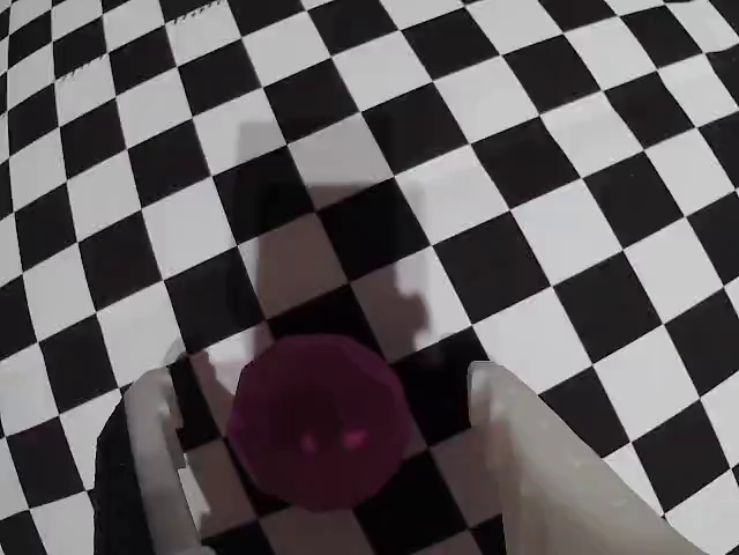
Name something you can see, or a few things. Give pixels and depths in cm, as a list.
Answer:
- pink ball [318, 421]: 10.5 cm

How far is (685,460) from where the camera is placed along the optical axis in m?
0.13

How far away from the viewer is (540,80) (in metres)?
0.16

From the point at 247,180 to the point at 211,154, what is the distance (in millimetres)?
14

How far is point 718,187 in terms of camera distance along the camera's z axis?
148 mm

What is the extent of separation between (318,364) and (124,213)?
0.252 feet

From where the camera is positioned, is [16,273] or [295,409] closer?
[295,409]

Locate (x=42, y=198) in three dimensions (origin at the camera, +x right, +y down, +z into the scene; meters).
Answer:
(-0.106, -0.021, 0.149)

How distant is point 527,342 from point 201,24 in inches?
5.10

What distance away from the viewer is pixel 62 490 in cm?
12.5

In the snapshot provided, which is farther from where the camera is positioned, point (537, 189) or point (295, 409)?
point (537, 189)

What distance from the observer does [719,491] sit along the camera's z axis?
0.12 m

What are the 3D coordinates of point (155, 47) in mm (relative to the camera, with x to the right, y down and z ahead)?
(-78, -68, 165)

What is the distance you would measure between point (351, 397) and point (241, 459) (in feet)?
0.08

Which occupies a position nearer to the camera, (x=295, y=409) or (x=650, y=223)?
(x=295, y=409)

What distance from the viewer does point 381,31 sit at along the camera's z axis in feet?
0.54

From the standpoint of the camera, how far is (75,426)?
0.13 meters

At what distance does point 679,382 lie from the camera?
133 millimetres
